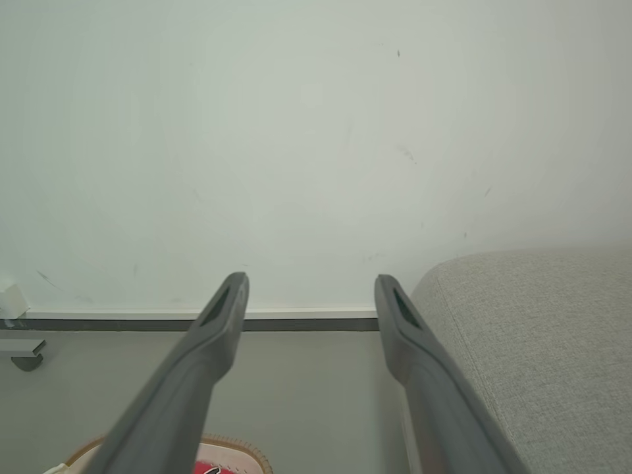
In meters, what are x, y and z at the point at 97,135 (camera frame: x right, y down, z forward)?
(-0.446, -0.206, 0.655)

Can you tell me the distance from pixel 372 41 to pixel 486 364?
0.522 metres

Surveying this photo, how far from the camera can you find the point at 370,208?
2.216 ft

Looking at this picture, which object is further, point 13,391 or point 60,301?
point 60,301

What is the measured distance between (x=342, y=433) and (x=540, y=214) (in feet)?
1.935

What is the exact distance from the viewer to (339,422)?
23.03 inches

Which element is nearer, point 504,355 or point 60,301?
point 504,355

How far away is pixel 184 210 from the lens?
708mm

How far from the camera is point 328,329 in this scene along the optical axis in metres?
0.817

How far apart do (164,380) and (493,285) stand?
384 mm

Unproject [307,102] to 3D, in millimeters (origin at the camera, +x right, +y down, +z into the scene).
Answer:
(-17, -244, 601)

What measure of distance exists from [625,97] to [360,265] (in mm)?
571

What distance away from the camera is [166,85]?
23.89 inches

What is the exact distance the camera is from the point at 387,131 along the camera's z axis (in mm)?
611

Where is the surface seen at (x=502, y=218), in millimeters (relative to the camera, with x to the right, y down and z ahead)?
(384, -39, 662)

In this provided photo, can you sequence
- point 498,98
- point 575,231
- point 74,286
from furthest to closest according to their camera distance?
point 74,286
point 575,231
point 498,98

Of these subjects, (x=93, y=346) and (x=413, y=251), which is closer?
(x=413, y=251)

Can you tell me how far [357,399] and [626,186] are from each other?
685 mm

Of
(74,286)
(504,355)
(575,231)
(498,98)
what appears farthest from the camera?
(74,286)

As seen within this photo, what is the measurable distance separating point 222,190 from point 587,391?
64.8cm

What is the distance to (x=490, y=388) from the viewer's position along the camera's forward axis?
264mm

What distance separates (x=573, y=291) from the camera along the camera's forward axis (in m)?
0.323

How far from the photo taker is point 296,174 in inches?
25.82
